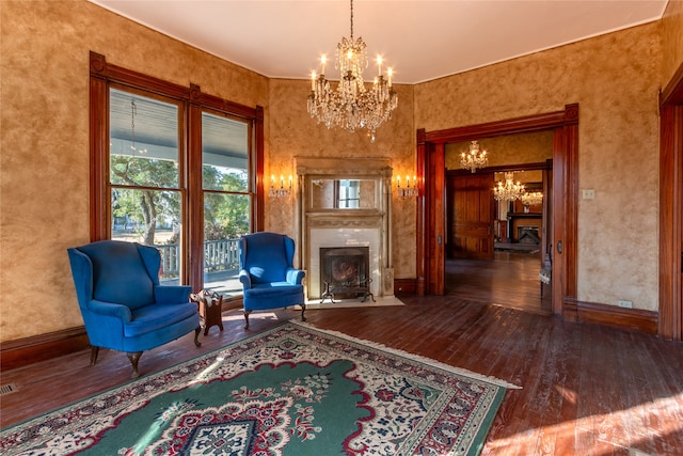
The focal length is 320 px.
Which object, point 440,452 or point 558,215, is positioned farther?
point 558,215

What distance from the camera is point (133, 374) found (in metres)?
2.74

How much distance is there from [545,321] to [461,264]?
5.11m

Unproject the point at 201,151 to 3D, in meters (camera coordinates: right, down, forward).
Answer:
(-1.98, -1.09, 4.48)

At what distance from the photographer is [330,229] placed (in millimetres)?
5262

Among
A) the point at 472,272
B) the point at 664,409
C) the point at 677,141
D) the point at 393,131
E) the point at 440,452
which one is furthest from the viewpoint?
the point at 472,272

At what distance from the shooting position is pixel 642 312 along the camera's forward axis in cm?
378

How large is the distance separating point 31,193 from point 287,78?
3.73m

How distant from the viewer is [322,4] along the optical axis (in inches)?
135

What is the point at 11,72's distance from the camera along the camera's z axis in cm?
294

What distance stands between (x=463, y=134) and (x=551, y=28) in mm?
1656

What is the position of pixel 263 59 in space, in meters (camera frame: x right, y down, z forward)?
(-1.16, -2.49, 4.68)

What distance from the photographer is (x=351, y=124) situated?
10.8ft

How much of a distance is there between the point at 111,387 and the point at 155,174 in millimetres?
2522

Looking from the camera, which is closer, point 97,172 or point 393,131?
point 97,172

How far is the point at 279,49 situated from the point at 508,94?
133 inches

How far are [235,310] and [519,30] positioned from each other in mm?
5343

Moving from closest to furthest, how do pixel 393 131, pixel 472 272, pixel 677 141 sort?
1. pixel 677 141
2. pixel 393 131
3. pixel 472 272

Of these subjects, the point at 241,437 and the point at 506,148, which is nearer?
the point at 241,437

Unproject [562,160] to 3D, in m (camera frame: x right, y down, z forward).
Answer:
(2.99, -0.91, 4.29)

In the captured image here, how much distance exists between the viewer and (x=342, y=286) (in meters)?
5.18

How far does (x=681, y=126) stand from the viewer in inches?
136

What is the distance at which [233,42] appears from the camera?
13.9 ft
